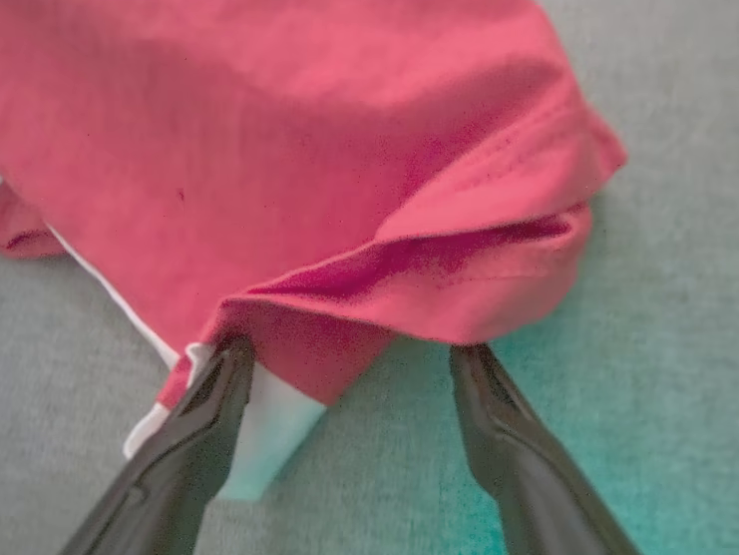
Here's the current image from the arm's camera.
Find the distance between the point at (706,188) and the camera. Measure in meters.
0.139 meters
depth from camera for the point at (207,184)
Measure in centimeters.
15.3 centimeters
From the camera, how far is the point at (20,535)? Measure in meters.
0.125 meters
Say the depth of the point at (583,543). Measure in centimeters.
6.2 centimeters
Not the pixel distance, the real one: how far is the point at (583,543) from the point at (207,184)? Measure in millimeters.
135 millimeters
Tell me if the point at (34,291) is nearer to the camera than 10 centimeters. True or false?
False
